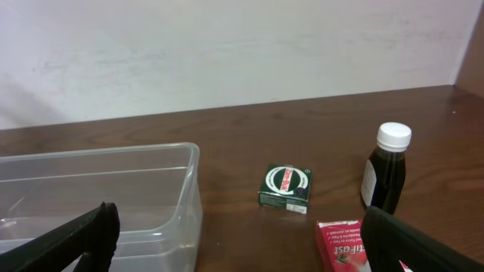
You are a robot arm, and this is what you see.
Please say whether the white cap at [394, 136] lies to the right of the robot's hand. Yes.
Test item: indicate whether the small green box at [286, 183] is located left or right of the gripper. Right.
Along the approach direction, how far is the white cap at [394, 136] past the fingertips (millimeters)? 154 millimeters.
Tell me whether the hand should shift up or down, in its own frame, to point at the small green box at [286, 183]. Down.
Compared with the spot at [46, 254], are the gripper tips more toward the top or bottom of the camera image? Top.
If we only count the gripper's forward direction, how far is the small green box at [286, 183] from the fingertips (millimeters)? 195 millimeters.
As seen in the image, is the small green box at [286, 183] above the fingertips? Yes.
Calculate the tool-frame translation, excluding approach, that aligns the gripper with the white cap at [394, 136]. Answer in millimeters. 156 millimeters right; 33 millimeters down.
